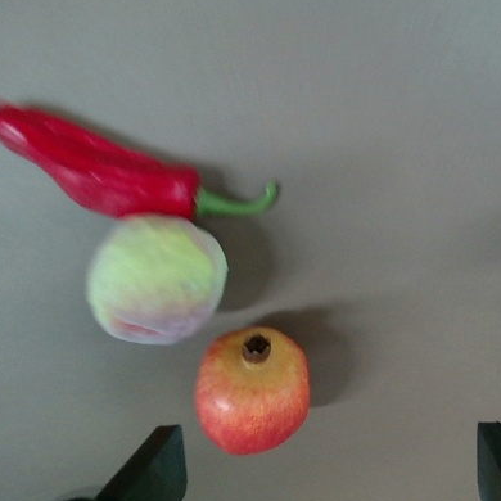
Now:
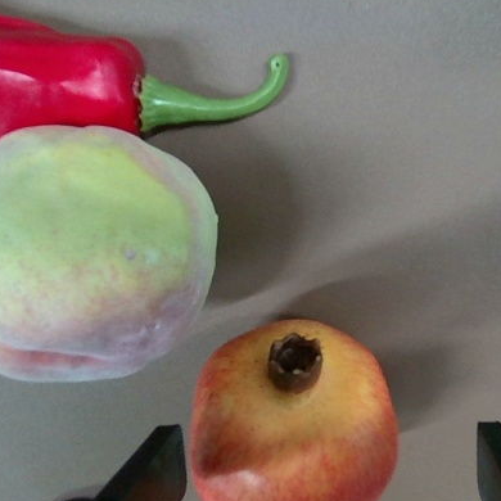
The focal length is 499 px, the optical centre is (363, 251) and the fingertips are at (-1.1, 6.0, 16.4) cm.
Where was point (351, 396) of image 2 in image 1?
[283, 370]
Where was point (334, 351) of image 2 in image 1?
[278, 345]
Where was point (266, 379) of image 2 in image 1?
[240, 355]
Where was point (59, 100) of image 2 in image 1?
[157, 200]
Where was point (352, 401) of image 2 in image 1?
[283, 373]
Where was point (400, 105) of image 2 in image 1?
[335, 216]
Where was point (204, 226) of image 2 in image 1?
[220, 274]
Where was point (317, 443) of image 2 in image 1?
[261, 390]
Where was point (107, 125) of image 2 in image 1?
[178, 214]
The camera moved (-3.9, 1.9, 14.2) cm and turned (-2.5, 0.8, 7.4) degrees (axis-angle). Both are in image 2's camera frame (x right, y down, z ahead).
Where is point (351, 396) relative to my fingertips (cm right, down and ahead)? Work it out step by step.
Same point in image 1: (283, 370)
Lens distortion: small
With the camera's turn undone = (283, 370) rotated by (2.5, -0.8, -7.4) degrees = (291, 357)
Shift in x = 291 - 351 = -60 px
Pixels from centre = 291 - 363 = -72 px
Depth = (focal length × move right - pixels from centre × move ahead) / shift = (499 × (-3.9) - (-72) × 14.2) / (-60) = (-1946.1 - (-1022.4)) / (-60) = -923.7 / (-60) = 15.4 cm
Right of the camera = (x - centre x) × depth / focal length = (351 - 363) × 15.4 / 499 = -0.4 cm
Down from the camera = (y - centre y) × depth / focal length = (396 - 251) × 15.4 / 499 = 4.5 cm
Offset = (right, down, depth) - fingertips = (-0.4, 4.5, 15.4) - (-1.1, 6.0, 16.4) = (0.7, -1.5, -1.0) cm
If I closed now, would that point be between the fingertips? maybe
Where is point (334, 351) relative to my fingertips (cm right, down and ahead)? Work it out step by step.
Same point in image 1: (278, 345)
Lens distortion: small
With the camera's turn undone = (278, 345) rotated by (2.5, -0.8, -7.4) degrees = (283, 333)
Shift in x = 283 - 334 = -51 px
Pixels from centre = 283 - 363 = -80 px
Depth = (focal length × move right - pixels from centre × move ahead) / shift = (499 × (-3.9) - (-80) × 14.2) / (-51) = (-1946.1 - (-1136)) / (-51) = -810.1 / (-51) = 15.9 cm
Right of the camera = (x - centre x) × depth / focal length = (334 - 363) × 15.9 / 499 = -0.9 cm
Down from the camera = (y - centre y) × depth / focal length = (351 - 251) × 15.9 / 499 = 3.2 cm
Offset = (right, down, depth) - fingertips = (-0.9, 3.2, 15.9) - (-1.1, 6.0, 16.4) = (0.2, -2.8, -0.5) cm
If I closed now, would that point be between the fingertips? no
